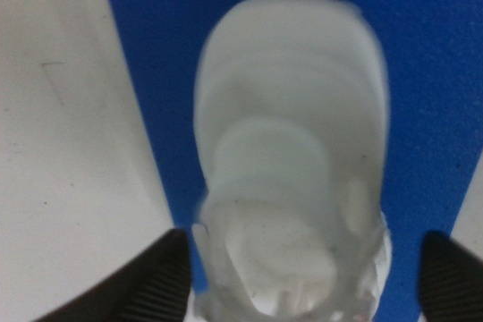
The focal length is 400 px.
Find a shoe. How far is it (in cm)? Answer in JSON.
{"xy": [291, 170], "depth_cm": 13.2}
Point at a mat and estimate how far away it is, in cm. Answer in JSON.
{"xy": [444, 106], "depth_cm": 11.9}
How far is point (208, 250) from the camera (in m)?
0.137
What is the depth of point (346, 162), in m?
0.133
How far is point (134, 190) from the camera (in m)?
0.156
